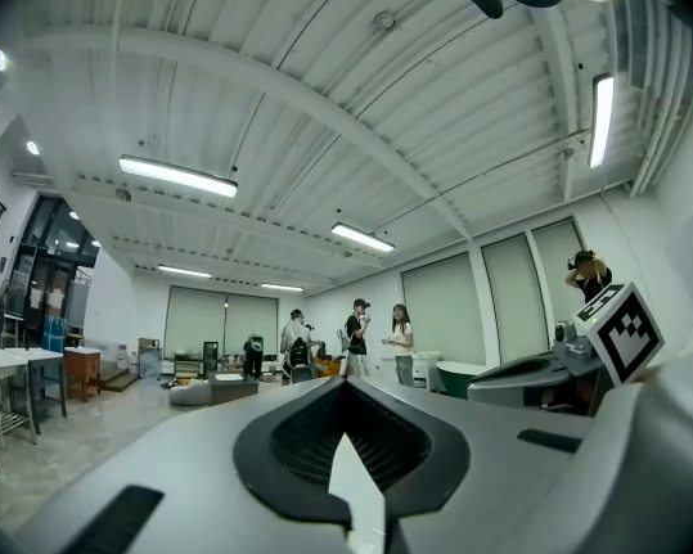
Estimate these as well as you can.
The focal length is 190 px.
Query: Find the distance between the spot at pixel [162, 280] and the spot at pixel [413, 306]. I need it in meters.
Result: 6.137 m
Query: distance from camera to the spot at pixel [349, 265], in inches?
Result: 183.7 in
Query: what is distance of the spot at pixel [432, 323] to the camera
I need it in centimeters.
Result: 356.8 cm
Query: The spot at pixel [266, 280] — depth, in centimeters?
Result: 493.5 cm
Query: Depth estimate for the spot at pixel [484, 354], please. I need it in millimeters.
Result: 2758 mm
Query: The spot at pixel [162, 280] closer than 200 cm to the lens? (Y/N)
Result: N
